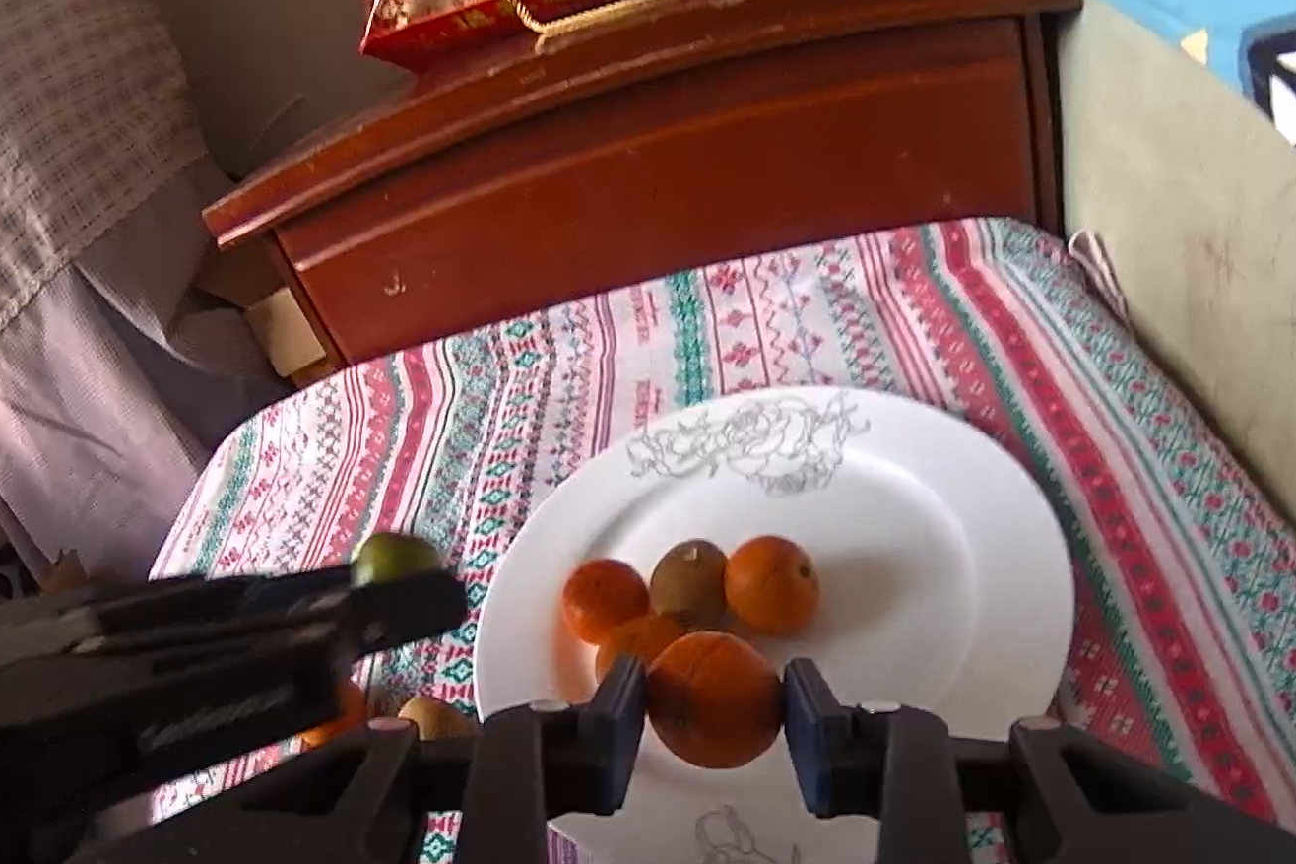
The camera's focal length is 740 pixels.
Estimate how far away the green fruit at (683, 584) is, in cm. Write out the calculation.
True size ≈ 2.6 cm
Edge pixels: (649, 584), (724, 584)
Size in pixels = 724 - 649 = 75 px
Distance = focal length * true size / size in pixels = 740 * 2.6 / 75 = 25.7 cm
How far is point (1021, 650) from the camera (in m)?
0.21
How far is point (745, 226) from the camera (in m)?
0.39
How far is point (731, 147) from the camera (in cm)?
35.5
